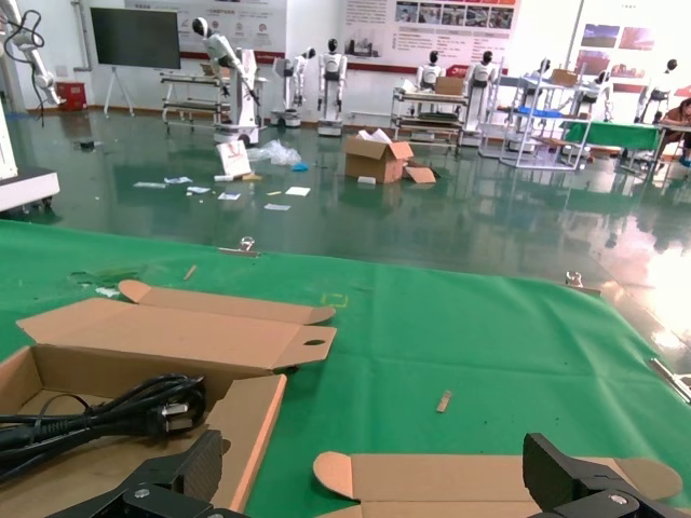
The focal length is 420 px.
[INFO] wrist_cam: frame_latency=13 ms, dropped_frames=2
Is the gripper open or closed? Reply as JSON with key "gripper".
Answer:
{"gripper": "open"}
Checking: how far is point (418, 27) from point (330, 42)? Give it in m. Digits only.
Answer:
1.0
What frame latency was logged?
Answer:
13 ms
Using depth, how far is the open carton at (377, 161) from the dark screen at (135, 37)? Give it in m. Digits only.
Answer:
3.3
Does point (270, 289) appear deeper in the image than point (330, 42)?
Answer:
No.
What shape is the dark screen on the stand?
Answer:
It is a wide rectangle.
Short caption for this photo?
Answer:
Robot workshop seen over a green table
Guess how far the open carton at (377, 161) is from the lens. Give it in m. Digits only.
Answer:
3.7
